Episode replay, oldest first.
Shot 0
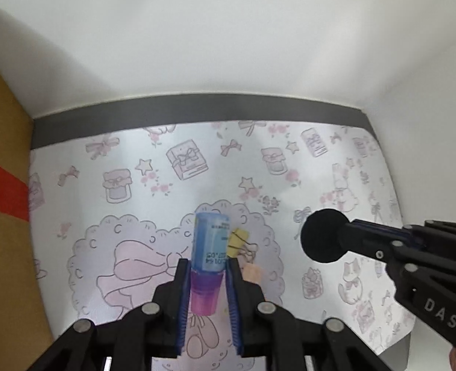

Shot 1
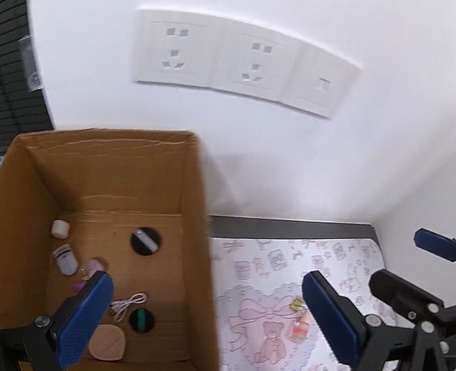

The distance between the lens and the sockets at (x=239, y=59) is 211 millimeters.
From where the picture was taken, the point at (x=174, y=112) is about 264 millimeters away.
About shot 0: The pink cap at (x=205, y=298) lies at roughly 114 millimeters from the camera.
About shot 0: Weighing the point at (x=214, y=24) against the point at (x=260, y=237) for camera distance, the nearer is the point at (x=214, y=24).
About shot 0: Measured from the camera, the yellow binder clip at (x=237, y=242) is 230 millimeters away.
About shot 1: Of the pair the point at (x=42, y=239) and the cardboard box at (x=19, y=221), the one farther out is the point at (x=42, y=239).
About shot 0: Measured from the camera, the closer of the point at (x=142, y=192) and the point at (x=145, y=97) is the point at (x=142, y=192).
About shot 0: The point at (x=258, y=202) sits 257 millimeters from the camera.
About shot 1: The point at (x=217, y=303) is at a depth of 370 millimeters.
